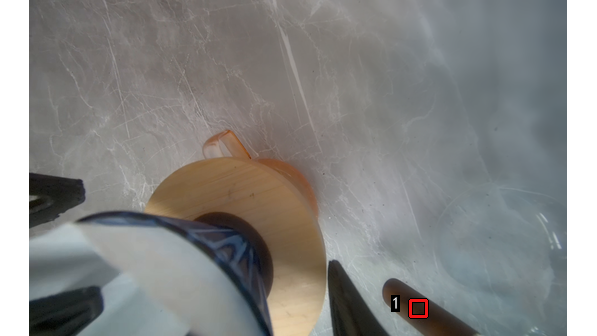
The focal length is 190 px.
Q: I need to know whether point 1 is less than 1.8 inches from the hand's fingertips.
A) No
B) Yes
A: A
